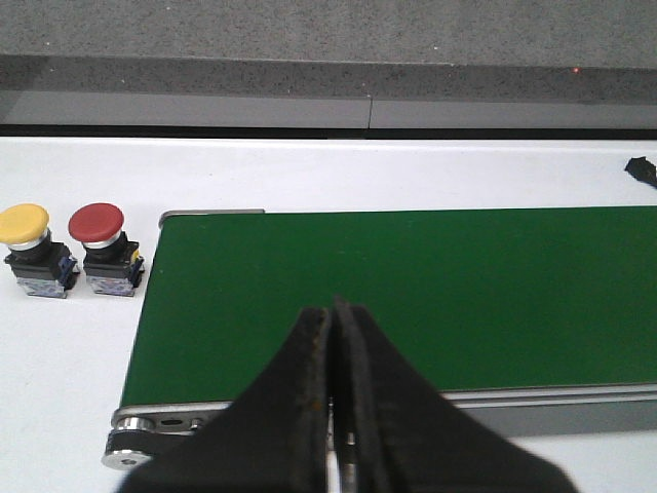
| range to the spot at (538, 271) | 14.2 inches |
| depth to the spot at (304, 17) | 22.4 inches |
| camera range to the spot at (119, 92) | 20.8 inches |
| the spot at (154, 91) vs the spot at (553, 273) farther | the spot at (154, 91) |
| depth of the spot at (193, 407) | 11.1 inches |
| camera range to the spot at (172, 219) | 15.1 inches |
